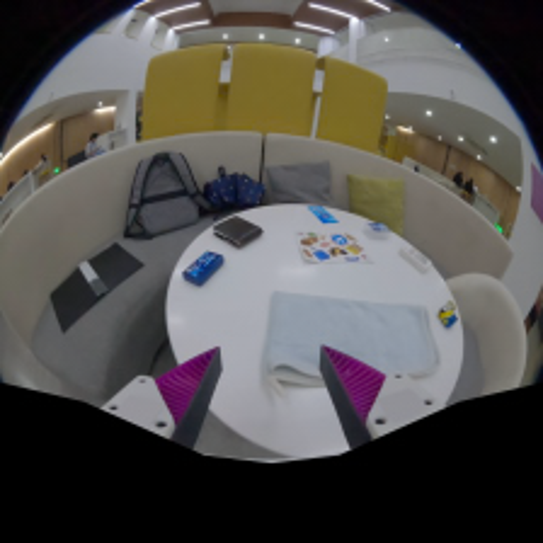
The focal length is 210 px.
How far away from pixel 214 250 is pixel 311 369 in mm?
382

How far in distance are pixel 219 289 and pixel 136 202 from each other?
0.835 m

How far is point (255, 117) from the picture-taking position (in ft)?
3.696

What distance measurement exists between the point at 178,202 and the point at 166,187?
112 millimetres

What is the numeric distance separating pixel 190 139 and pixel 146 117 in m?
0.448

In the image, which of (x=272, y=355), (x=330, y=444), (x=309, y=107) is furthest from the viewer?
(x=309, y=107)

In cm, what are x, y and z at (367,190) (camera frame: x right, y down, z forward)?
(61.7, -52.0, 120.5)

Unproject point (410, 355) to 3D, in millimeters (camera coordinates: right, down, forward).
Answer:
(285, 173, 339)

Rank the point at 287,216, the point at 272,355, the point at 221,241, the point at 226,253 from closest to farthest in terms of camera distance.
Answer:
1. the point at 272,355
2. the point at 226,253
3. the point at 221,241
4. the point at 287,216

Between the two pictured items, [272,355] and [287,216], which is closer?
[272,355]

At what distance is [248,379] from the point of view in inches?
12.02

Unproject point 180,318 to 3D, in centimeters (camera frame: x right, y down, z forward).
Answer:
(-17.5, 9.2, 37.5)

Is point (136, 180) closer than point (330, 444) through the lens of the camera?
No

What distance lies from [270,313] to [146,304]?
1.910 feet

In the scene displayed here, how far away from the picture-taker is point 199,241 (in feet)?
1.878

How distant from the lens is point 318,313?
0.412m

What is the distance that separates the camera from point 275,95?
3.400 feet

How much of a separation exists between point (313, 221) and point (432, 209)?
3.357ft

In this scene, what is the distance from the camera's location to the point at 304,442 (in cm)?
22.8

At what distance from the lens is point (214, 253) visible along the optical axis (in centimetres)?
49.9

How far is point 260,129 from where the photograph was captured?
3.908ft

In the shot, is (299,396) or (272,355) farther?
(272,355)

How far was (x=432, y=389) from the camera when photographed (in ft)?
0.918
